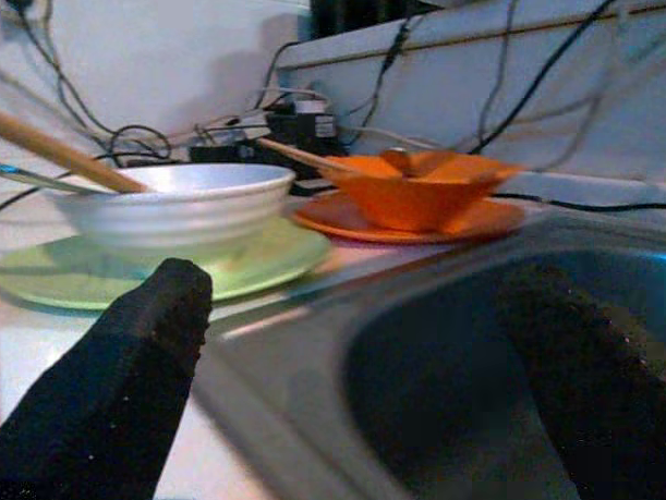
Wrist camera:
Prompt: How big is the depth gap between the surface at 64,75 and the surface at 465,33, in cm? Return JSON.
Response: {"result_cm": 16.3}

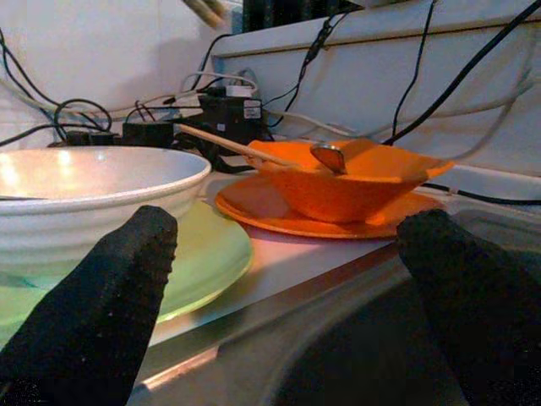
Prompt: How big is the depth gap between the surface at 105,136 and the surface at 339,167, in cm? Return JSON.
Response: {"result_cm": 30.6}

